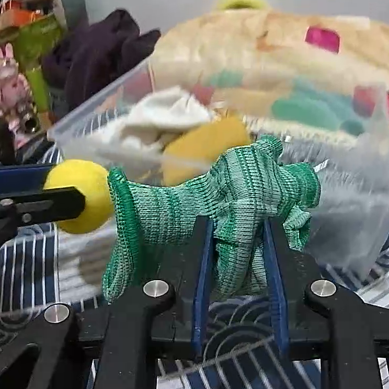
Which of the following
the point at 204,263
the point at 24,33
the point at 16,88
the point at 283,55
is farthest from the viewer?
the point at 24,33

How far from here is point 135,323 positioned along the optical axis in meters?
0.072

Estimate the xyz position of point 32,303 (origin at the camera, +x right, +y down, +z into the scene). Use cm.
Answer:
(-12.4, 8.6, 21.6)

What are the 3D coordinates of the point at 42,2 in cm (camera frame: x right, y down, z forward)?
(-90.0, -102.9, 144.2)

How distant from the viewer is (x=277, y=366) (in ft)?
0.542

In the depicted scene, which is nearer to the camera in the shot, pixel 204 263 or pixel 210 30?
pixel 204 263

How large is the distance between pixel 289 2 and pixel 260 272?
1546 mm

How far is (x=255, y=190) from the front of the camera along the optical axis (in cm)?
12.1

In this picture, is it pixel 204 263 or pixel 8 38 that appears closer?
pixel 204 263

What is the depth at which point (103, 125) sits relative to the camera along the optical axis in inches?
11.79

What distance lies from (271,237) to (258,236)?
13 mm

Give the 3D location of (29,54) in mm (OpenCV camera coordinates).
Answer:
(-862, -667, 1378)

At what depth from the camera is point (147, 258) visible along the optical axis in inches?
5.09

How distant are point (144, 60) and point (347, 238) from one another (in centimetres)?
71.6

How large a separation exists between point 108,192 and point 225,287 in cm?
10.6

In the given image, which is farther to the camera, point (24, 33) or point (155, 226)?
point (24, 33)

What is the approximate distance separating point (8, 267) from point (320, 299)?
25.9 cm

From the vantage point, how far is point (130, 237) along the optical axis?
0.410 feet

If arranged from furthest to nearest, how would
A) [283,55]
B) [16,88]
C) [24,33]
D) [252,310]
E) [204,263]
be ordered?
[24,33] > [16,88] > [283,55] > [252,310] > [204,263]

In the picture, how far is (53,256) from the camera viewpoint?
0.815 ft

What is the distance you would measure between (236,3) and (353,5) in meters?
0.572

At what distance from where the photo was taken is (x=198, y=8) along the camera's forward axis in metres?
1.440

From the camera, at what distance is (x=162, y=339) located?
71 millimetres
